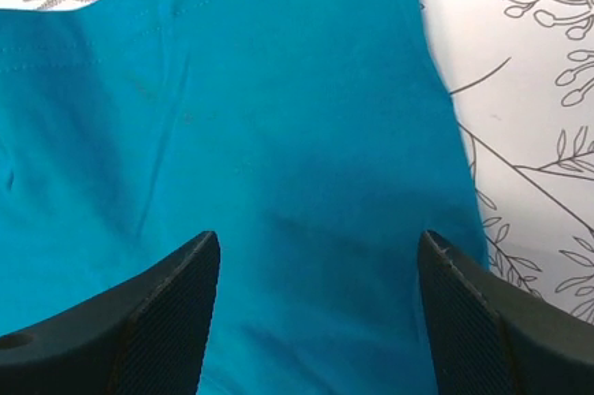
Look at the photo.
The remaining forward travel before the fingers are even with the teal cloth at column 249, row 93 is 5cm.
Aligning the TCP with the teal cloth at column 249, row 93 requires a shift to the left.
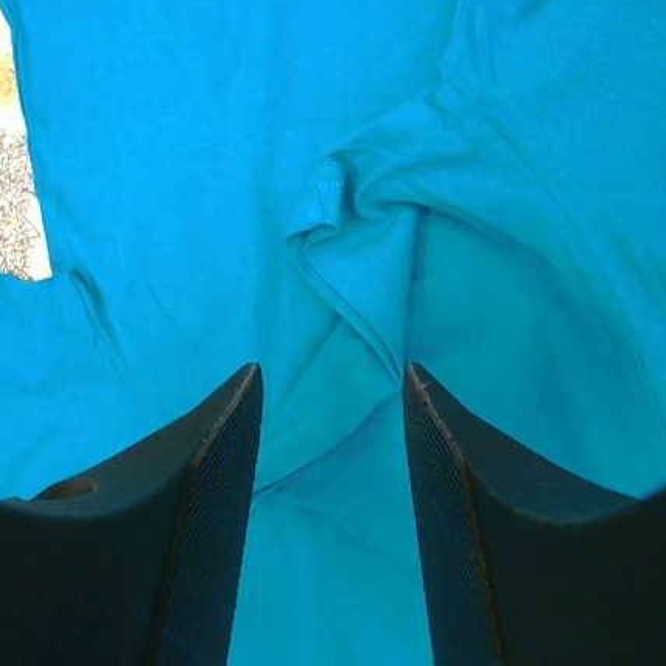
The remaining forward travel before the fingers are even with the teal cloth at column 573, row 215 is 7cm.
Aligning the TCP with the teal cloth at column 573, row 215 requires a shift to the right.
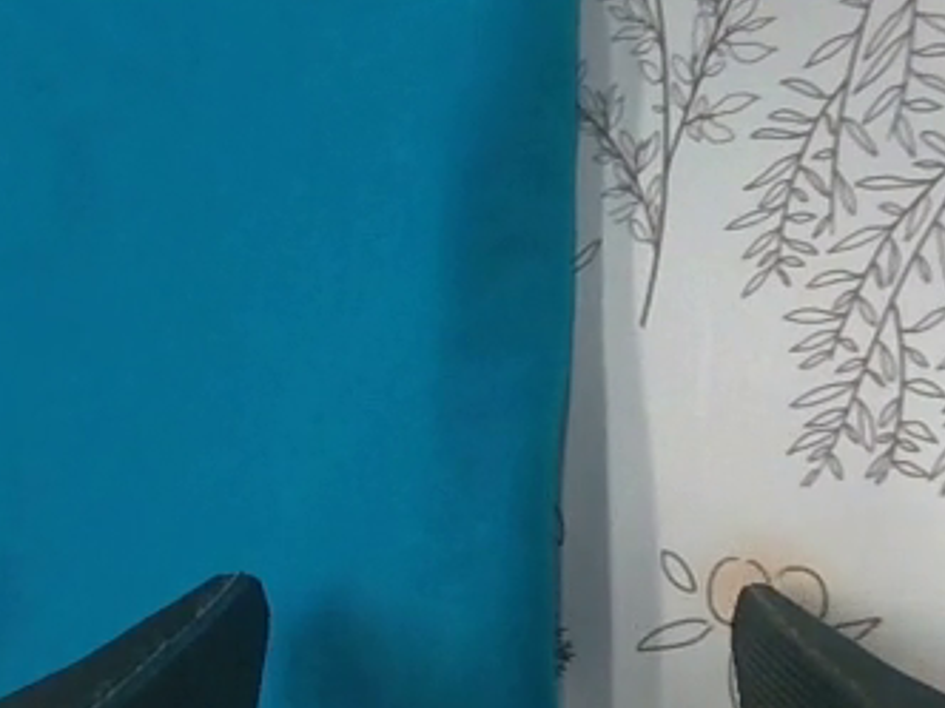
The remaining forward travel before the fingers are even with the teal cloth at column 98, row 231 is 7cm.
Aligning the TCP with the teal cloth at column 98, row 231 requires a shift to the left.
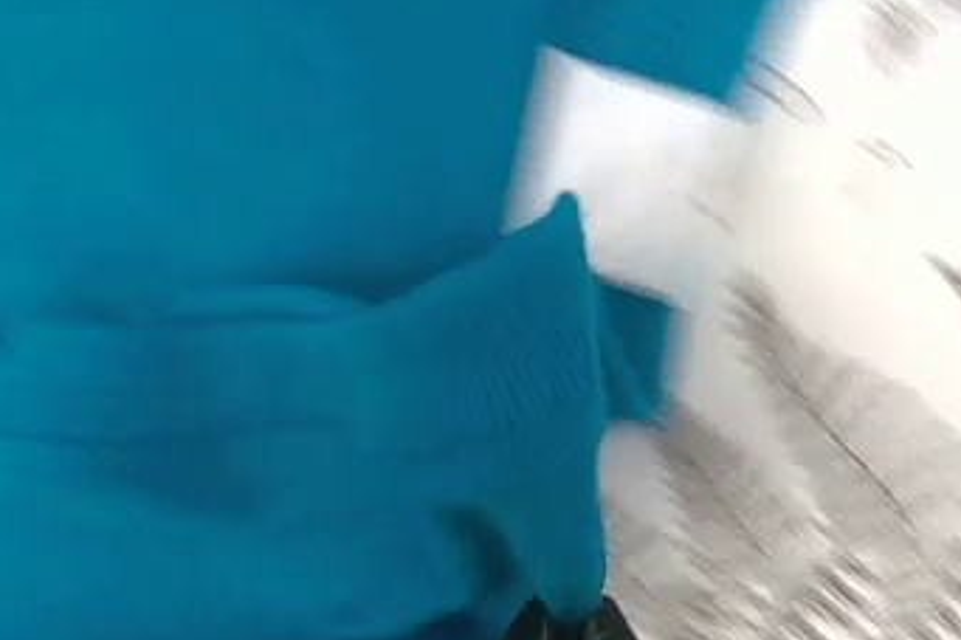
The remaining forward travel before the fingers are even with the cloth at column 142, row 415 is 3cm.
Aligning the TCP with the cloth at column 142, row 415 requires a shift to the left.
